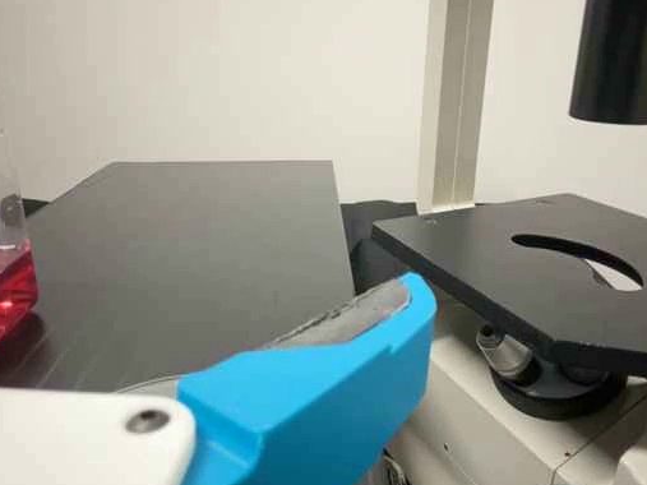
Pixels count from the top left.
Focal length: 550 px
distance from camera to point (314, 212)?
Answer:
47.4 cm
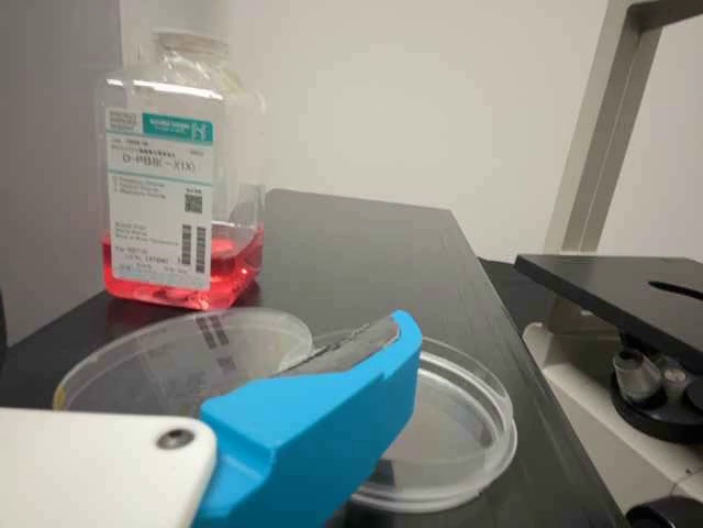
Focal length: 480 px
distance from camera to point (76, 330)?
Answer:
24.1 cm
